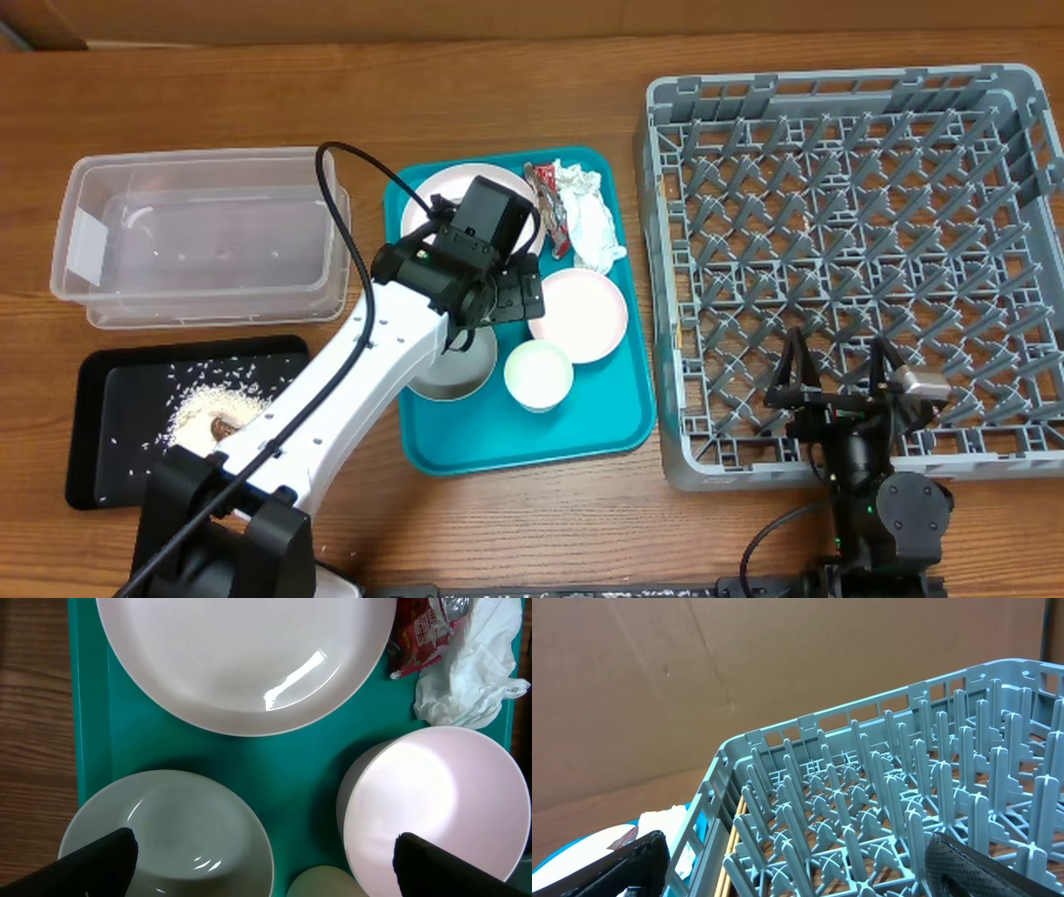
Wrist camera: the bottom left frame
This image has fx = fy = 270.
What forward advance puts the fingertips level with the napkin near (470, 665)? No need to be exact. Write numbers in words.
Ten centimetres.
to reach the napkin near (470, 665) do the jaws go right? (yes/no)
Yes.
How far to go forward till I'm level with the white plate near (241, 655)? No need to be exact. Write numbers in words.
Twelve centimetres.
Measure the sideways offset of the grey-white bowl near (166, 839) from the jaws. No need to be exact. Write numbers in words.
Left: seven centimetres.
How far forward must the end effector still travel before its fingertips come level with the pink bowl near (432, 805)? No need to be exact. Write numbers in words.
Ten centimetres.
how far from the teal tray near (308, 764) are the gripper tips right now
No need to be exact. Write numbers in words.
Eleven centimetres.
